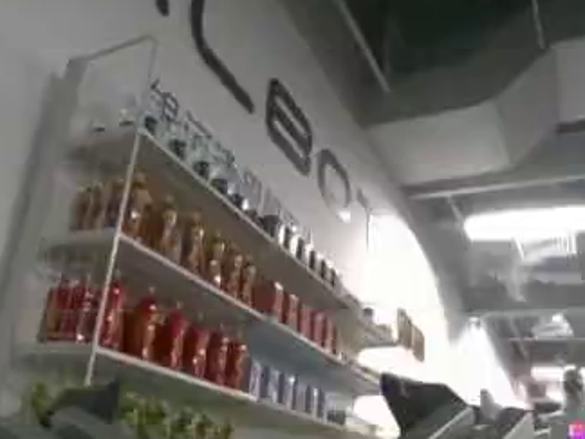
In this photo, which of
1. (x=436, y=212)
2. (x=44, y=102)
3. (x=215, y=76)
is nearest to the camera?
(x=44, y=102)

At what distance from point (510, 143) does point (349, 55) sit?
1396mm

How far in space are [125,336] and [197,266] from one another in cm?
37.0

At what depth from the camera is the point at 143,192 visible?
172.5 centimetres

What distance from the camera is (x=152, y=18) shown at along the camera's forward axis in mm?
2429

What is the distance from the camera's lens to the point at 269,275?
2596mm

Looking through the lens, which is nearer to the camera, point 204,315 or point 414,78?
point 204,315

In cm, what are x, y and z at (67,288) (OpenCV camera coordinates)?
(-65.5, 19.9, 167.5)

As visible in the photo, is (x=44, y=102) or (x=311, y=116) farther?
(x=311, y=116)

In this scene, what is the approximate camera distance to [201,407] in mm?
2047

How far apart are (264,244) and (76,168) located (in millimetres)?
820

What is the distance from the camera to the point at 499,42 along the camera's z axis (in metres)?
4.608

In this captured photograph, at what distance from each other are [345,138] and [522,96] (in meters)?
1.296

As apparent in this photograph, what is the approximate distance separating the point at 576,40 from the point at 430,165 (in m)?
1.361

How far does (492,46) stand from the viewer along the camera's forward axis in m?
4.614

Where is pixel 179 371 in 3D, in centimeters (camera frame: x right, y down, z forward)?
(-36.1, 48.2, 185.8)

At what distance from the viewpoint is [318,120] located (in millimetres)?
4005

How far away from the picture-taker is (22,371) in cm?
158.4

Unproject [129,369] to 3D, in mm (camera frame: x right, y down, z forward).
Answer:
(-455, 416, 1606)

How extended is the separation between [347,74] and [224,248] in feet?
9.338

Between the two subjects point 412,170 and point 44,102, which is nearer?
point 44,102

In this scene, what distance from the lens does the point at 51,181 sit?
1733 millimetres

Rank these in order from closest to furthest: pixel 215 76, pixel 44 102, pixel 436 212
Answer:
pixel 44 102 < pixel 215 76 < pixel 436 212
